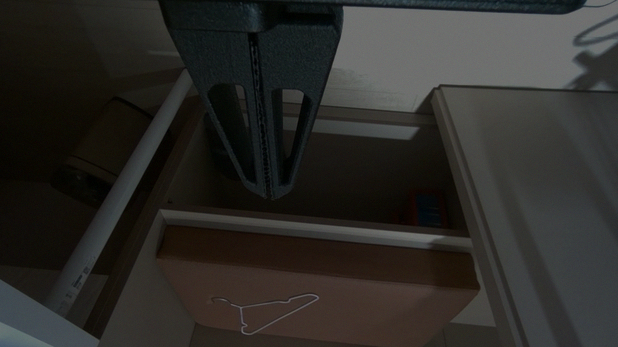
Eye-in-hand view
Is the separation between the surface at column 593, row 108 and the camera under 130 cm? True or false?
true

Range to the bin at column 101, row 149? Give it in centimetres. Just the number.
84.4

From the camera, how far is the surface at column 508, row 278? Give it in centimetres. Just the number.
53.1

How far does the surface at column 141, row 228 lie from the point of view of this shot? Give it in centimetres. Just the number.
63.8

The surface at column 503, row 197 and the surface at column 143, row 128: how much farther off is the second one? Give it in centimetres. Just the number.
33.0

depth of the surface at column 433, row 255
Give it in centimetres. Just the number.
70.9

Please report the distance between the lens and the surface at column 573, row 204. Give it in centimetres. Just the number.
62.5

